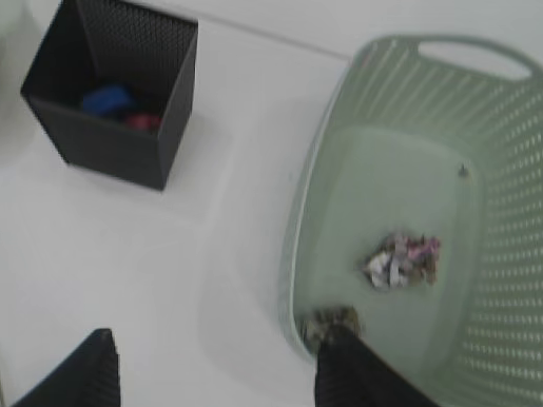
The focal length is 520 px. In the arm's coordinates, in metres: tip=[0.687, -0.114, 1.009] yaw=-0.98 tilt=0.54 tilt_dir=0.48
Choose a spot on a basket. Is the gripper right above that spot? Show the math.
Basket: at (432, 147)
Spot straight below the gripper: (187, 309)
Gap right in the picture ≈ 0.180 m
Gap up in the picture ≈ 0.115 m
Picture right, in the arm's axes = (cos(yaw), sin(yaw)) = (cos(-0.98), sin(-0.98)) = (0.557, -0.830)
Picture up, in the arm's axes = (-sin(yaw), cos(yaw)) = (0.830, 0.557)
Move = gap right × picture right + gap up × picture up = 0.180 × (0.557, -0.830) + 0.115 × (0.830, 0.557) = (0.196, -0.085) m
New position = tip + move = (0.687, -0.114) + (0.196, -0.085) = (0.883, -0.199) m
Distance to move = √(0.196² + (-0.085)²) = 0.214 m
Lined up (within 0.02 m)? 0.214 ≥ 0.02, so no
